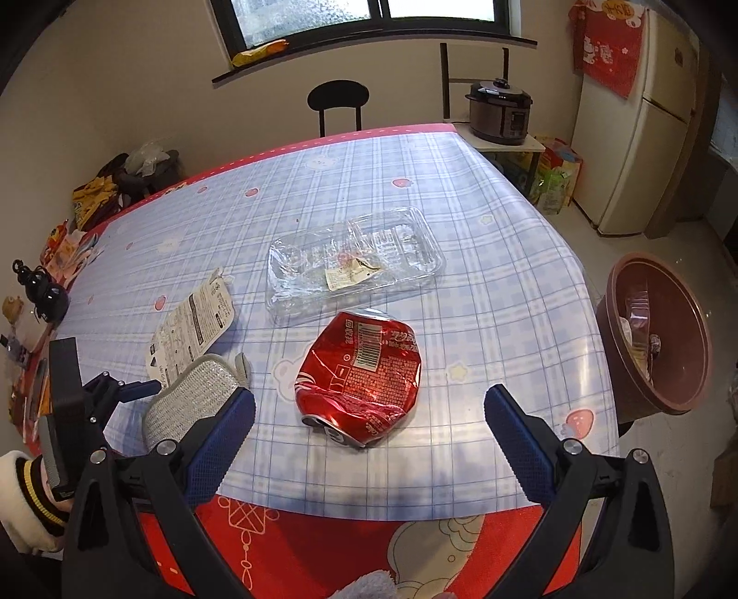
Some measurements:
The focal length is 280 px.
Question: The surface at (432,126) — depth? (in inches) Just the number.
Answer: 19.3

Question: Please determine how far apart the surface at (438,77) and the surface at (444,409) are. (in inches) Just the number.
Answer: 56.2

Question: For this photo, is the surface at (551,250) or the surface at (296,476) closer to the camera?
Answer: surface at (296,476)

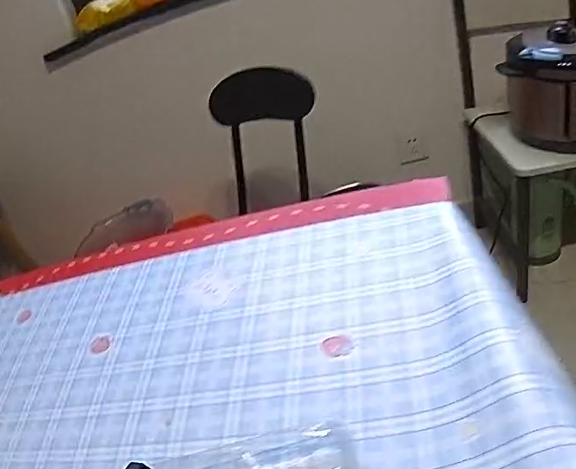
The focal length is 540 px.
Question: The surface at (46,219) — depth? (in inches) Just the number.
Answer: 58.6

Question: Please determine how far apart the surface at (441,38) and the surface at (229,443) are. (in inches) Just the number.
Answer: 47.9

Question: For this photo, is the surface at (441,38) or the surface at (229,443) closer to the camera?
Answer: surface at (229,443)

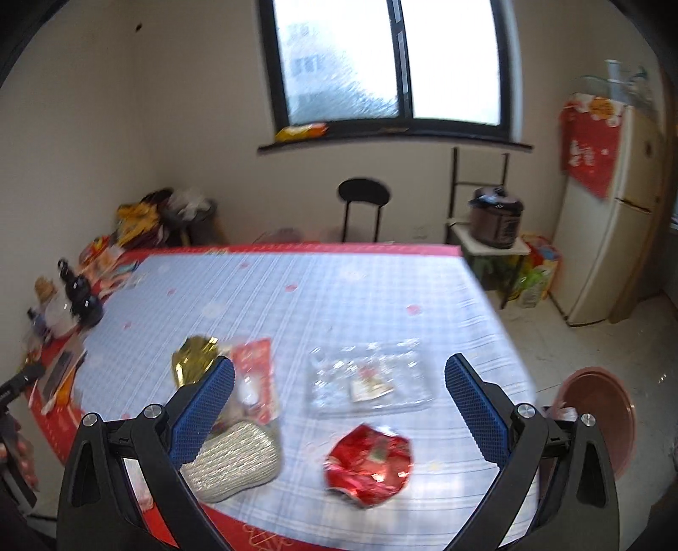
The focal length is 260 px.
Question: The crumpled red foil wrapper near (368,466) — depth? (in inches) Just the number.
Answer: 9.4

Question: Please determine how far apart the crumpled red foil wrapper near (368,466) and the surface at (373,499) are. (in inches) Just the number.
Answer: 1.8

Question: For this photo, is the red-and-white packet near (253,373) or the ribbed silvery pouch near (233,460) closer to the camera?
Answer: ribbed silvery pouch

